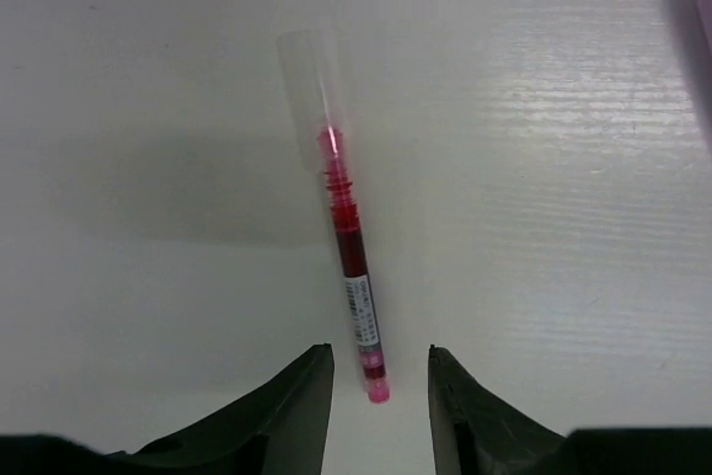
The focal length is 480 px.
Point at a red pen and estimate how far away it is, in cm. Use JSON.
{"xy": [308, 58], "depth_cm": 15.8}
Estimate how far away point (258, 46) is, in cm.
15.7
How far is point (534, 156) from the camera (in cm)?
16.9
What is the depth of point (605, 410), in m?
0.21
